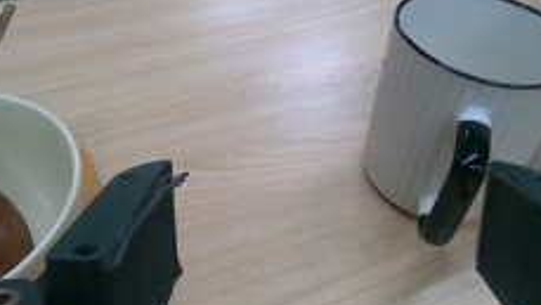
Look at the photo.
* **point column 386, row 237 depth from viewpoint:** 0.268 m
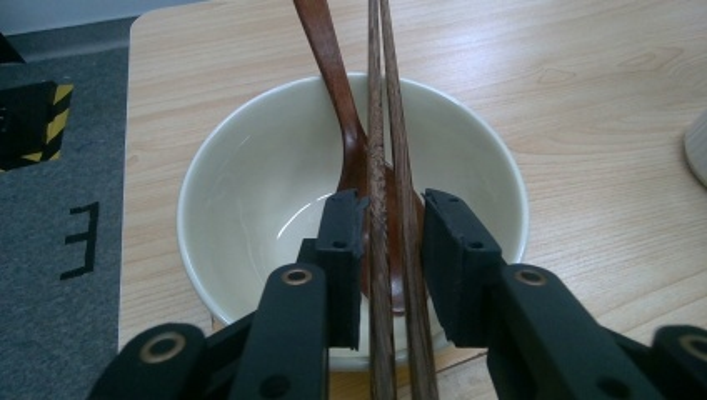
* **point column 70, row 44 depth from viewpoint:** 1.246 m
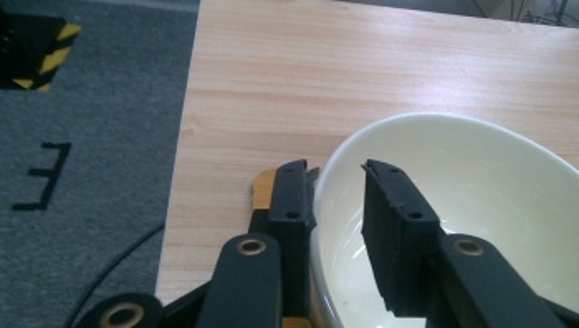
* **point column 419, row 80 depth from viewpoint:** 0.279 m
